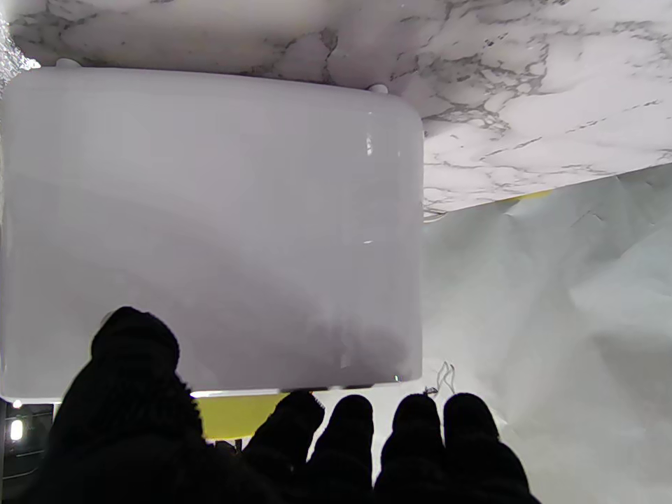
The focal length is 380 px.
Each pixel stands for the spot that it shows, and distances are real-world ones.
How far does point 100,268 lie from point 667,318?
0.739 metres

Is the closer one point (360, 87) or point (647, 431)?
point (360, 87)

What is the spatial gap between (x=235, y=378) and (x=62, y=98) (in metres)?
0.148

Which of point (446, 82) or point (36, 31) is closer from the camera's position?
point (36, 31)

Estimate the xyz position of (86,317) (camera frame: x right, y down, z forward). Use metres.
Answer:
(-0.108, 0.028, 0.160)

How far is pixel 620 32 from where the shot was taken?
187 millimetres

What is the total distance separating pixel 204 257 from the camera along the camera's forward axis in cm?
17.2

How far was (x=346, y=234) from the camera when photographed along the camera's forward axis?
0.624ft

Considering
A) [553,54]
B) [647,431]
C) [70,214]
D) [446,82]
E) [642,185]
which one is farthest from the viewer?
[642,185]

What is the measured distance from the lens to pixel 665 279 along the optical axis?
1.947 feet

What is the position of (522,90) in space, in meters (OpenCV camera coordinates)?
(0.110, -0.095, 0.233)

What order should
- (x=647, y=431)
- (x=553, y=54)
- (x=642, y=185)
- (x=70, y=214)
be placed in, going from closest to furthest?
(x=70, y=214)
(x=553, y=54)
(x=647, y=431)
(x=642, y=185)

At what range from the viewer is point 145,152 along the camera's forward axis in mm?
172

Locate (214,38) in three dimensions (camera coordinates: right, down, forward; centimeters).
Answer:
(-5.8, -10.1, 18.2)

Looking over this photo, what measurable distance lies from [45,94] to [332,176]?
0.135 metres

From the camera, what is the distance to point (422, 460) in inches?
4.20

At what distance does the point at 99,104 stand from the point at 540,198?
2.421 ft

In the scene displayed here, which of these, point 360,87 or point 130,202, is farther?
point 360,87

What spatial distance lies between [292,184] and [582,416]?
68.4 cm

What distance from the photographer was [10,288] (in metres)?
0.158

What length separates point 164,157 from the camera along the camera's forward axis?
0.570 feet

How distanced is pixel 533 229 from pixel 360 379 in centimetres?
65.9

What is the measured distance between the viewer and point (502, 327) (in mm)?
736
